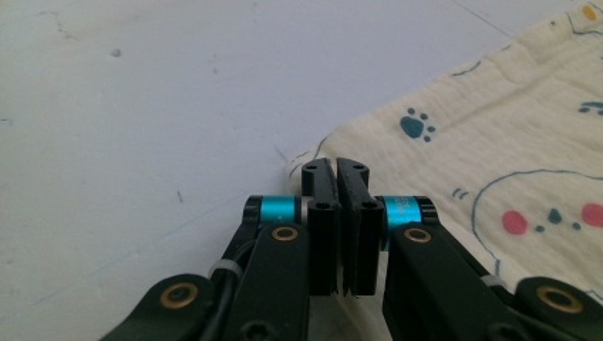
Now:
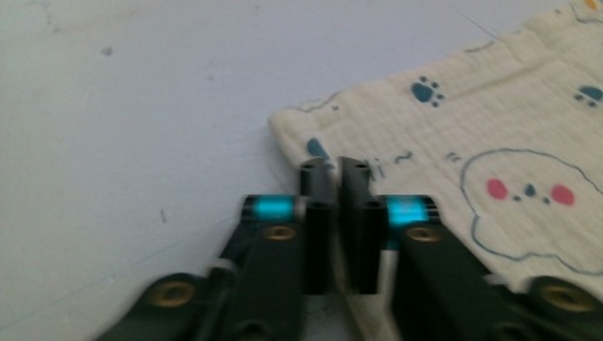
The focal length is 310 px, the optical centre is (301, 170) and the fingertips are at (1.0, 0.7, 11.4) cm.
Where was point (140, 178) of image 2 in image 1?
[155, 164]
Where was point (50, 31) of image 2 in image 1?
[62, 38]
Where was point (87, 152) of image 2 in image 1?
[105, 144]
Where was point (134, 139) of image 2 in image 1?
[147, 131]
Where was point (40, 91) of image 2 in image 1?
[58, 92]
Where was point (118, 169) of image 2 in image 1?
[135, 158]
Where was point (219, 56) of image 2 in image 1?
[221, 51]
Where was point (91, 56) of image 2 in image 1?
[102, 58]
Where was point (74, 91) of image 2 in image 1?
[89, 91]
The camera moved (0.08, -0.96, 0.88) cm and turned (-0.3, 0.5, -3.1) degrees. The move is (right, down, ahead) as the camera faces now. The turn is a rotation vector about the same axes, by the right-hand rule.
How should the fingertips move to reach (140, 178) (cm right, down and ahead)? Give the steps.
Same point in image 1: (155, 164)
Lens distortion: small
With the camera's turn undone = (155, 164) rotated by (0.3, -0.5, 3.1) degrees = (152, 154)
Shift in y = 154 − 178 = -24 px
Pixels from centre = 154 − 170 = -16 px
Depth = (focal length × move down − pixels from centre × move ahead) ÷ shift = (310 × (-0.96) − (-16) × 0.88) ÷ (-24) = (-297.6 − (-14.08)) ÷ (-24) = -283.52 ÷ (-24) = 11.8 cm
Right of the camera = (x − centre x) × depth ÷ focal length = (140 − 301) × 11.8 ÷ 310 = -6.1 cm
Down from the camera = (y − centre y) × depth ÷ focal length = (178 − 170) × 11.8 ÷ 310 = 0.3 cm
From the fingertips = (right, down, depth) − fingertips = (-6.1, 0.3, 11.8) − (1.0, 0.7, 11.4) = (-7.1, -0.4, 0.4) cm
Between the fingers? no
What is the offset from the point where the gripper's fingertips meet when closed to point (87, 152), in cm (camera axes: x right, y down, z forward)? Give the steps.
Same point in image 1: (105, 144)
Lens distortion: small
With the camera's turn undone = (105, 144) rotated by (0.3, -0.5, 3.1) degrees = (103, 132)
Shift in y = 132 − 152 = -20 px
Pixels from centre = 132 − 170 = -38 px
Depth = (focal length × move down − pixels from centre × move ahead) ÷ shift = (310 × (-0.96) − (-38) × 0.88) ÷ (-20) = (-297.6 − (-33.44)) ÷ (-20) = -264.16 ÷ (-20) = 13.2 cm
Right of the camera = (x − centre x) × depth ÷ focal length = (87 − 301) × 13.2 ÷ 310 = -9.1 cm
Down from the camera = (y − centre y) × depth ÷ focal length = (152 − 170) × 13.2 ÷ 310 = -0.8 cm
From the fingertips = (right, down, depth) − fingertips = (-9.1, -0.8, 13.2) − (1.0, 0.7, 11.4) = (-10.1, -1.5, 1.8) cm
Between the fingers? no
